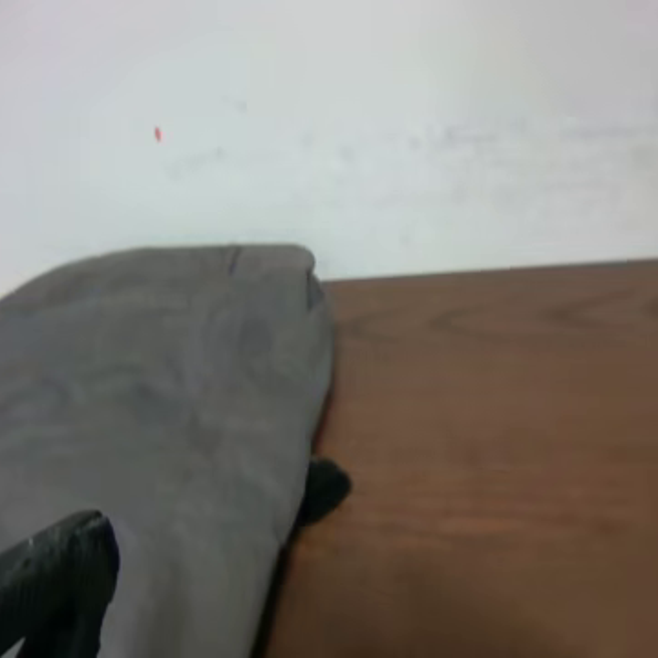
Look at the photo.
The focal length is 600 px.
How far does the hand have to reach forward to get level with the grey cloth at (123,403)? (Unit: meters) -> 0.256
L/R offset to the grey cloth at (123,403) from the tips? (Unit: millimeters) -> left by 180
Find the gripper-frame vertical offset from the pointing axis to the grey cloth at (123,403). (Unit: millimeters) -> down by 142
